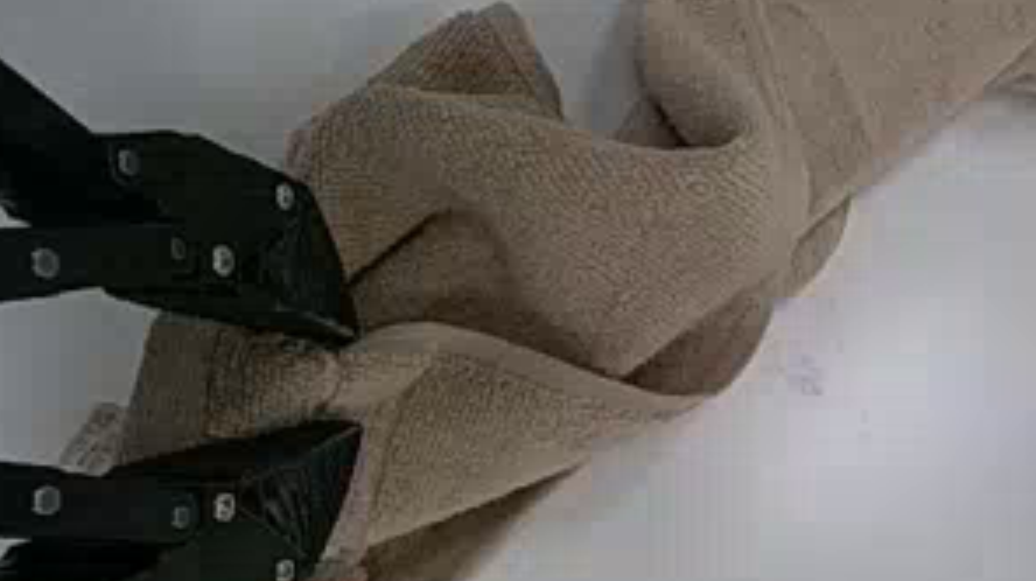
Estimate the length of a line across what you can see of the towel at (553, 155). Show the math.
Actual span ≈ 14.0 cm
Edge pixels: (470, 16), (699, 401)
Span in the image = √((699 − 470)² + (401 − 16)²) = 448 px
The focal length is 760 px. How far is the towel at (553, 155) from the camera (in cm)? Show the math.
Depth = focal length × actual span / span in the image = 760 × 14.0 / 448 = 23.8 cm
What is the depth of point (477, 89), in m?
0.23
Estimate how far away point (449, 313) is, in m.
0.23
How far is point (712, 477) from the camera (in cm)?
31.3
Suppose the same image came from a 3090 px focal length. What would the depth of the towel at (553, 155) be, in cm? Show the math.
Depth = focal length × actual span / span in the image = 3090 × 14.0 / 448 = 96.6 cm
